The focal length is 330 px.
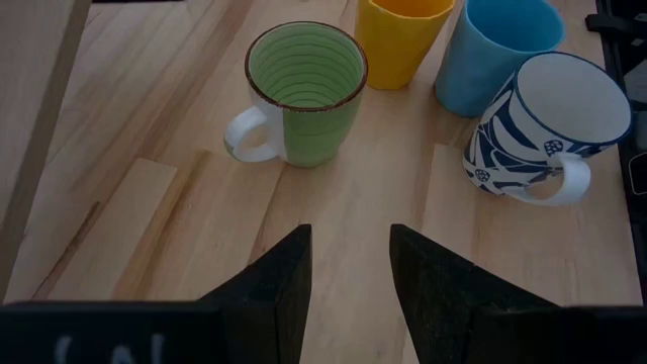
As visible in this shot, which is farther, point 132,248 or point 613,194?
point 613,194

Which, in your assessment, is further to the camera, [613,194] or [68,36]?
[613,194]

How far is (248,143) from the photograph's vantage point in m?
0.322

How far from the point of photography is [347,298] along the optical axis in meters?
0.266

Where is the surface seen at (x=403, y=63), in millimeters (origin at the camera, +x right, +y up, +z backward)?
(77, 120, -321)

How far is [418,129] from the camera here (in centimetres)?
34.4

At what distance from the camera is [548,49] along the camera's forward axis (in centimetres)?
28.2

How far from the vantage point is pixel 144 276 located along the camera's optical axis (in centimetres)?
26.0

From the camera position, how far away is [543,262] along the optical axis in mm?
291

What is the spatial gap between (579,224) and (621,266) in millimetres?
47

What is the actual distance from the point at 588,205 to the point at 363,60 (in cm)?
27.0

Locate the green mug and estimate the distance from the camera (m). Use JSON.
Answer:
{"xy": [302, 96], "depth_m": 0.288}

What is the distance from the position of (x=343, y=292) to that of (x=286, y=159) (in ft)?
0.401

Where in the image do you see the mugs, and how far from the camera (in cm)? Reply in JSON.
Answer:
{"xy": [315, 129], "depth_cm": 23.4}

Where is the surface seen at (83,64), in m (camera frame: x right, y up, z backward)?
(-0.261, 0.130, -0.349)

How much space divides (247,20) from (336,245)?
295 mm

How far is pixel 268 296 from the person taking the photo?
6.1cm

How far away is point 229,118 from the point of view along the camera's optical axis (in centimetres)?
33.3

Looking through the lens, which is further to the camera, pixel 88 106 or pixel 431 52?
pixel 431 52
